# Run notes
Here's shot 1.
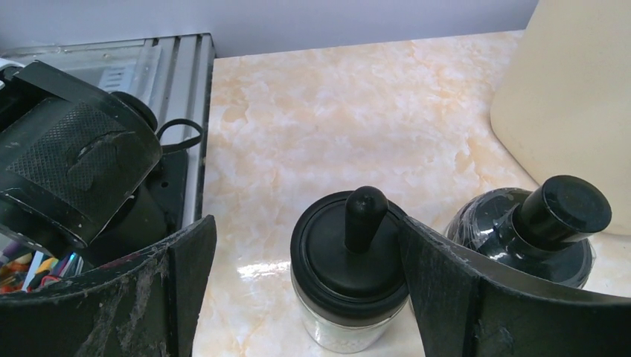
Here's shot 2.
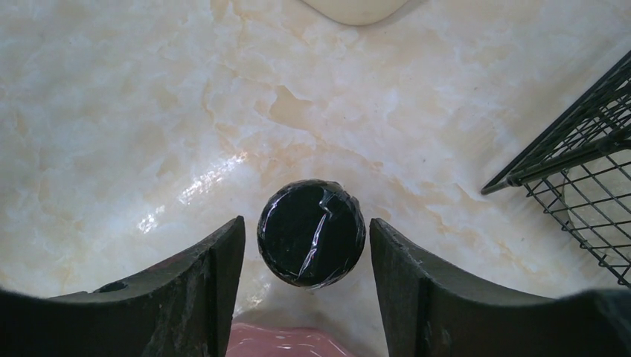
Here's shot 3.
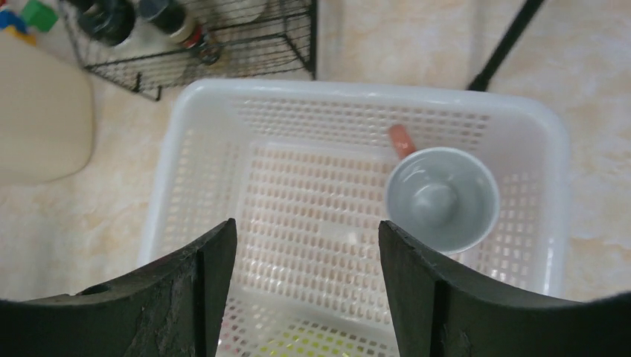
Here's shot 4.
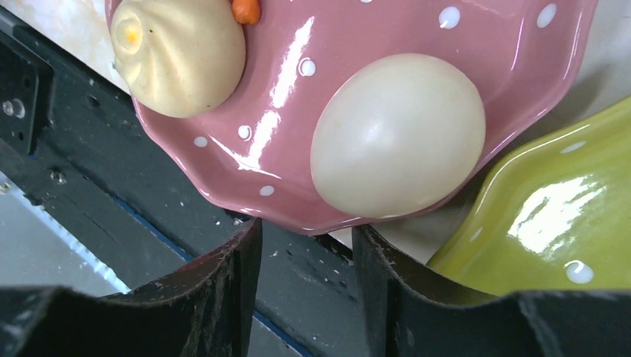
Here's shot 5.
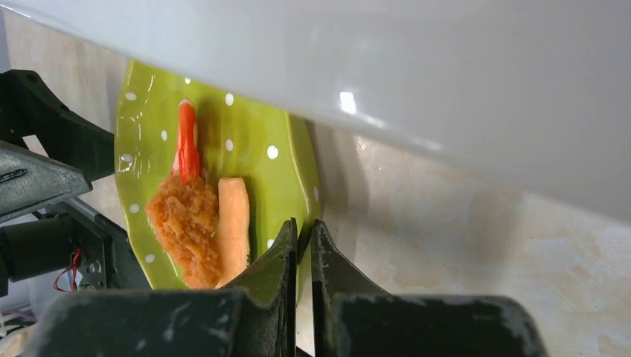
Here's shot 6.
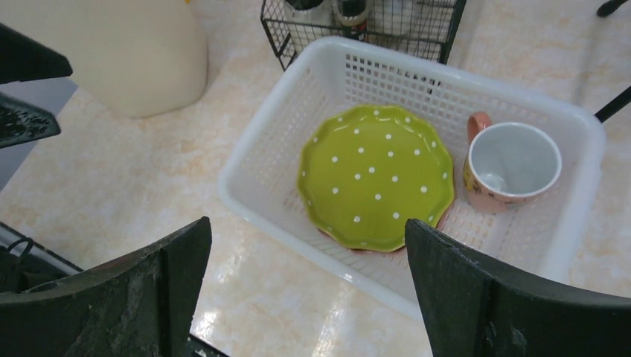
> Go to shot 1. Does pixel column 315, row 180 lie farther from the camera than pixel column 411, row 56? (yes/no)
No.
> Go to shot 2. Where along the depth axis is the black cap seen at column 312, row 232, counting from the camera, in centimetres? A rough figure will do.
Roughly 12cm.
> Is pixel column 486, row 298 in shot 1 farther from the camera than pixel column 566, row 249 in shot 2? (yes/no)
No.
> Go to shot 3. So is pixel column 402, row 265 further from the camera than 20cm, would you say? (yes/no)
No.
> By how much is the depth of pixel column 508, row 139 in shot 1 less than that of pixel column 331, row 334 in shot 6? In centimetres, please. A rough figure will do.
8cm.
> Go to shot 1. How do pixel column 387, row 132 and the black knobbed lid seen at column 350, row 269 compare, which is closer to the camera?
The black knobbed lid seen at column 350, row 269.
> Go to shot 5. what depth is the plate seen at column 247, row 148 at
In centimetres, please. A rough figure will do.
Roughly 18cm.
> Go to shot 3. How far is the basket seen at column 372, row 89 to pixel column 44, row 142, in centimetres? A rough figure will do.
Roughly 45cm.
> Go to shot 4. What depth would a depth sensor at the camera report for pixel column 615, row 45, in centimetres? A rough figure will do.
Roughly 10cm.
